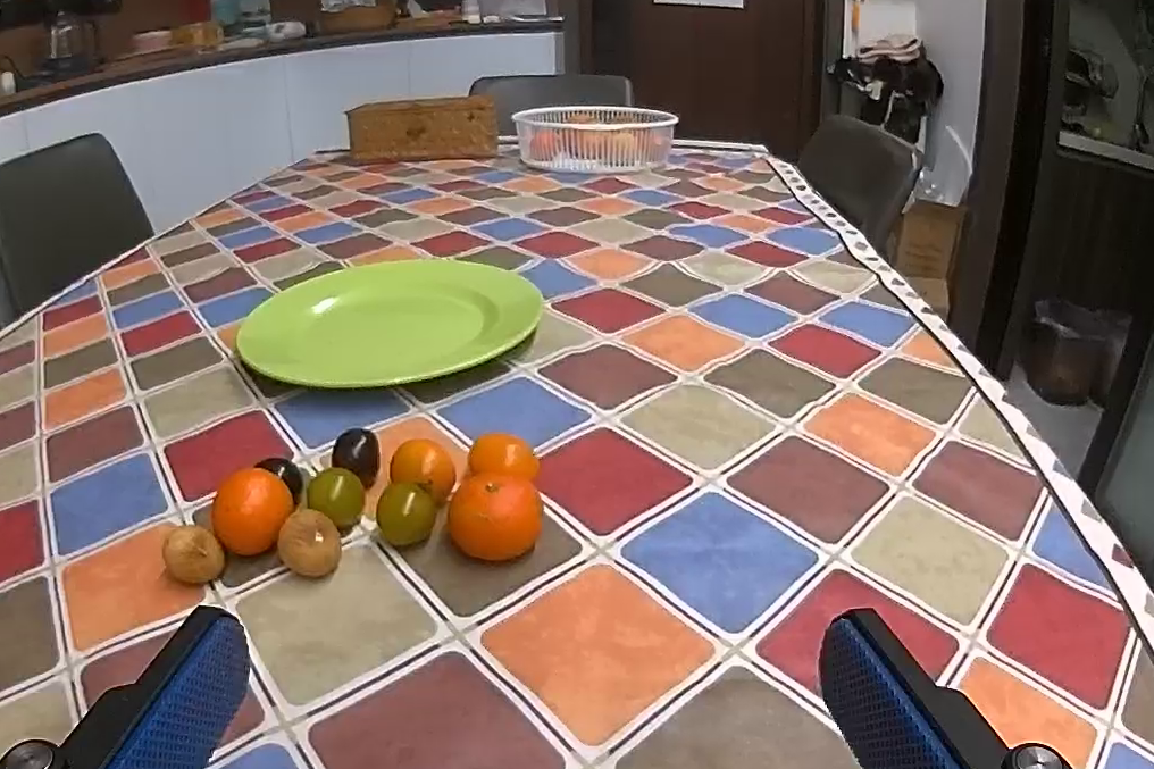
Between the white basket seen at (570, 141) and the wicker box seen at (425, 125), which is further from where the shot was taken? The wicker box
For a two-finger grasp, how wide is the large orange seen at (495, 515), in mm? 40 millimetres
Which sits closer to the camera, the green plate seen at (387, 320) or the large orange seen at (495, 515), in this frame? The large orange
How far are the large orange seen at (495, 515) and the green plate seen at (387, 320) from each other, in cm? 27.5 centimetres
